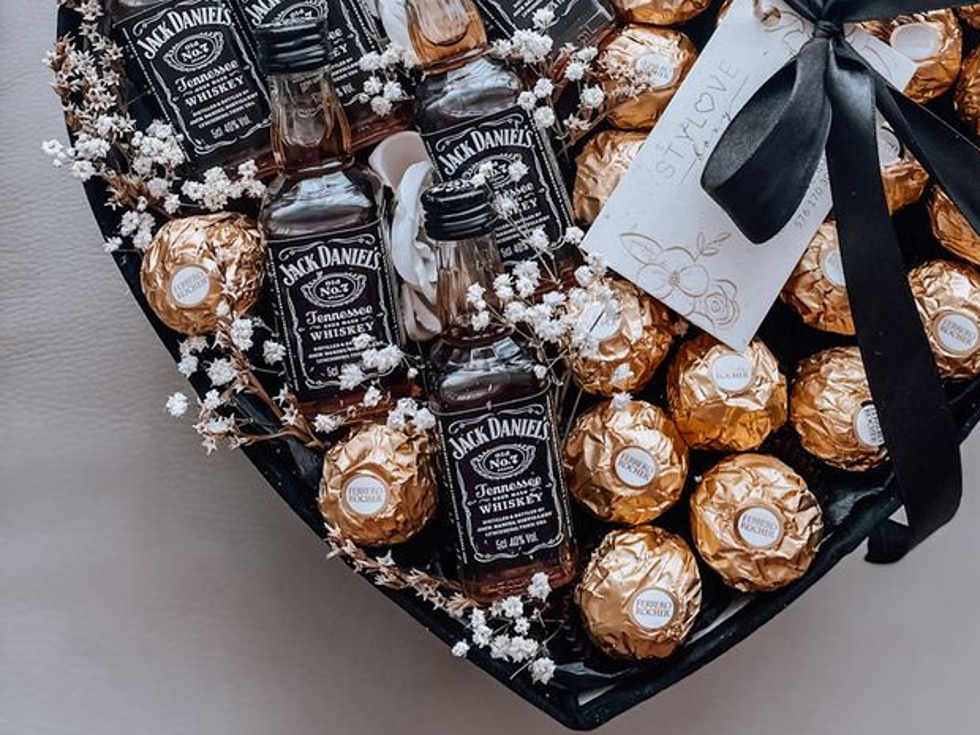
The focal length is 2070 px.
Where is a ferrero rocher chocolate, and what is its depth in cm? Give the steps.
Position in the image: (756, 522)
Endpoints: (718, 463), (794, 580)
Size in pixels = √((794 − 718)² + (580 − 463)²) = 140 px
Real size ≈ 3.3 cm
Distance = focal length × real size / size in pixels = 2070 × 3.3 / 140 = 48.8 cm
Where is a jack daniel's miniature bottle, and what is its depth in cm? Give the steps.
Position in the image: (490, 416)
Endpoints: (449, 185), (522, 587)
Size in pixels = √((522 − 449)² + (587 − 185)²) = 409 px
Real size ≈ 9.7 cm
Distance = focal length × real size / size in pixels = 2070 × 9.7 / 409 = 49.1 cm
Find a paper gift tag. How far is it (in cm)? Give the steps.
Position in the image: (677, 199)
Endpoints: (667, 307), (784, 3)
Size in pixels = √((784 − 667)² + (307 − 3)²) = 326 px
Real size ≈ 8.1 cm
Distance = focal length × real size / size in pixels = 2070 × 8.1 / 326 = 51.4 cm
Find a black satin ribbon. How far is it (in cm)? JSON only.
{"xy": [857, 95], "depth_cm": 50.4}
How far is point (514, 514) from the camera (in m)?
0.491
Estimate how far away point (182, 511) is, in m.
0.552
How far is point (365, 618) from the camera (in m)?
0.548
